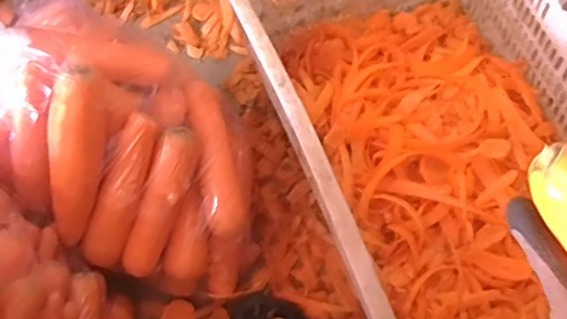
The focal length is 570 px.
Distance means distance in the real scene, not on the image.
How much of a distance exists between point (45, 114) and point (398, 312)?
430 millimetres

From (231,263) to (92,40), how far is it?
31.3cm

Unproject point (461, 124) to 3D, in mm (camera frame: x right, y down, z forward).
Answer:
(230, -45, 719)

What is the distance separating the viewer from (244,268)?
29.48 inches

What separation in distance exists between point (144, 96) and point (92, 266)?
0.200 meters

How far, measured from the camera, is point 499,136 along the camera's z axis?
2.356ft

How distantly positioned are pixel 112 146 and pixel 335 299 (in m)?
0.338

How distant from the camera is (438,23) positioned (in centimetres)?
81.7

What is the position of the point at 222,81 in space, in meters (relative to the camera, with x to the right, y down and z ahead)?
(-0.091, -0.121, 0.899)

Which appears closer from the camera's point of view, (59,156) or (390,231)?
(59,156)

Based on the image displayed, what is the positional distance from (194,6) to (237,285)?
0.459 metres

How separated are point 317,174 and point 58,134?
0.267 meters

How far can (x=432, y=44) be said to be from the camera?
0.809 meters

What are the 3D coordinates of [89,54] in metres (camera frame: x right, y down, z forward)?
(-0.198, -0.109, 0.614)

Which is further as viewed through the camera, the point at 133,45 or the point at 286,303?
the point at 286,303

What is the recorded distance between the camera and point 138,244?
66.4cm

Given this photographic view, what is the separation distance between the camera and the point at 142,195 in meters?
0.649

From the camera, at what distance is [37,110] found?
1.895ft

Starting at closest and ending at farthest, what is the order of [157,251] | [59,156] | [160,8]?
1. [59,156]
2. [157,251]
3. [160,8]

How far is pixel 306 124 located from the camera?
0.544 meters

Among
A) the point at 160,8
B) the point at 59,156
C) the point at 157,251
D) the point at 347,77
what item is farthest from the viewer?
the point at 160,8

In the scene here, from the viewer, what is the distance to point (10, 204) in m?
0.601

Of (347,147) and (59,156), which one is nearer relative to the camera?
(59,156)
